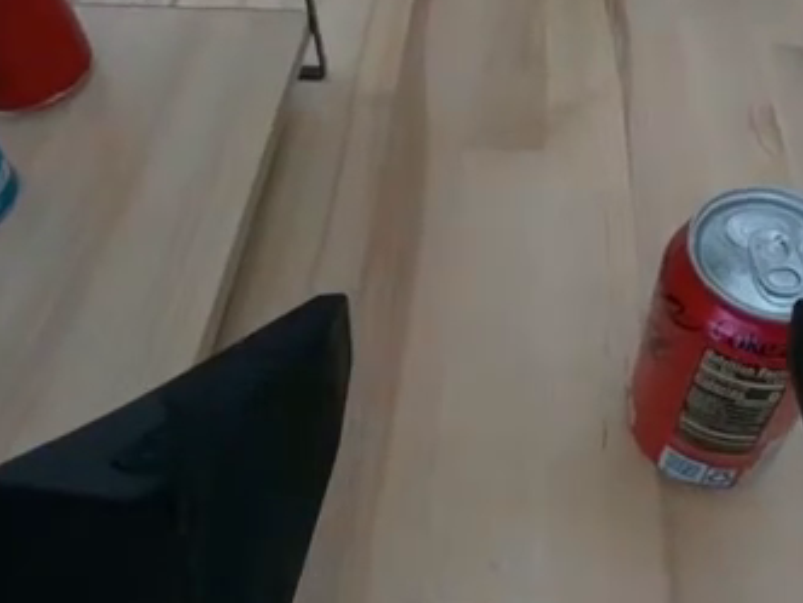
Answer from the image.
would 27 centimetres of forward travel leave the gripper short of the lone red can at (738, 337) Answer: No
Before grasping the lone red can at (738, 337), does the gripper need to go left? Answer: No
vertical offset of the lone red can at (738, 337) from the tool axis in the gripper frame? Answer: 6.4 centimetres down
